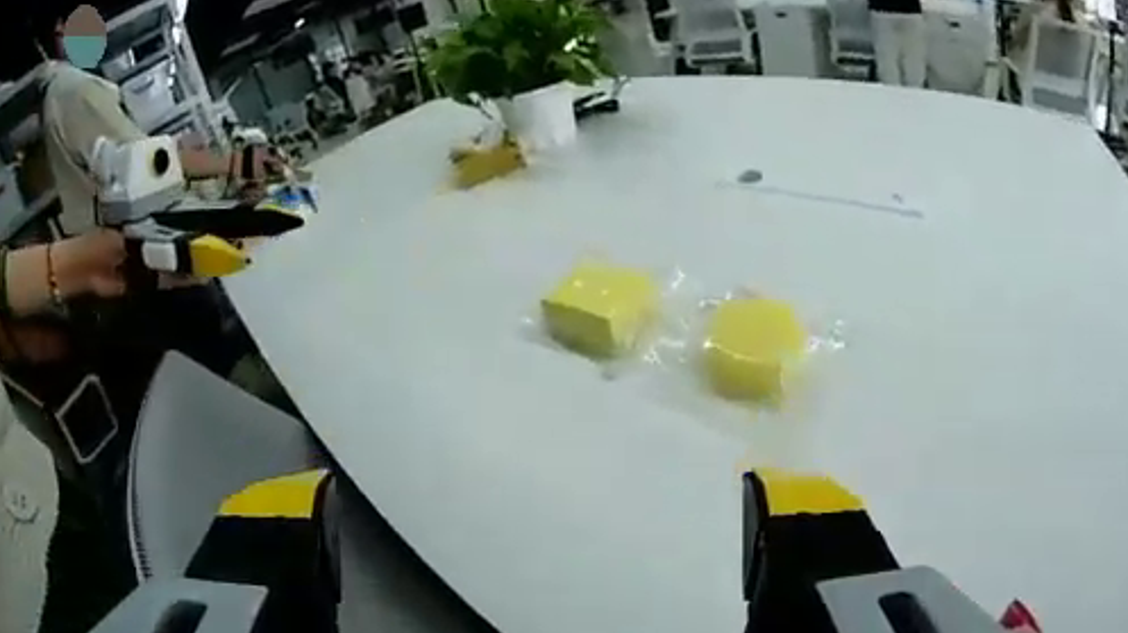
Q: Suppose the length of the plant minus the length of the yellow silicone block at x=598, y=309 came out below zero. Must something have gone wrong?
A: yes
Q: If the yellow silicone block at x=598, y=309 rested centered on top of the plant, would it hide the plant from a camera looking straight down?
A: no
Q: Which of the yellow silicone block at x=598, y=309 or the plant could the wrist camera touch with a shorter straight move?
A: the yellow silicone block
